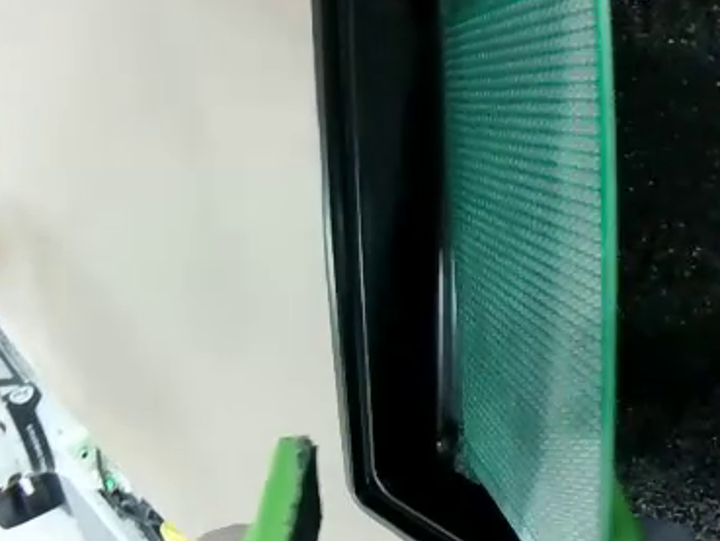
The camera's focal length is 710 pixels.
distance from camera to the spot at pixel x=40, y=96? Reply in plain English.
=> Roughly 40.2 cm.
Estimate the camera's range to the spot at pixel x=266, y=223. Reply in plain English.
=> It's about 24.7 cm away.
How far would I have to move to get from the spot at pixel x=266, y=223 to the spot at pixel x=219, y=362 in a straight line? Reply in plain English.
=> I'd say 9.2 cm.
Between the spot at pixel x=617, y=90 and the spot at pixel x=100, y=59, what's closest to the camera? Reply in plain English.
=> The spot at pixel x=617, y=90, by the look of it.
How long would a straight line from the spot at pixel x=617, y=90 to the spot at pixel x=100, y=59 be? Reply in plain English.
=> They're about 26.5 cm apart.
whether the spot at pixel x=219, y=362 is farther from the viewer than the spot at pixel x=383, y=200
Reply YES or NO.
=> YES
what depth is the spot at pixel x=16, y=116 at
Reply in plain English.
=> The depth is 45.2 cm.
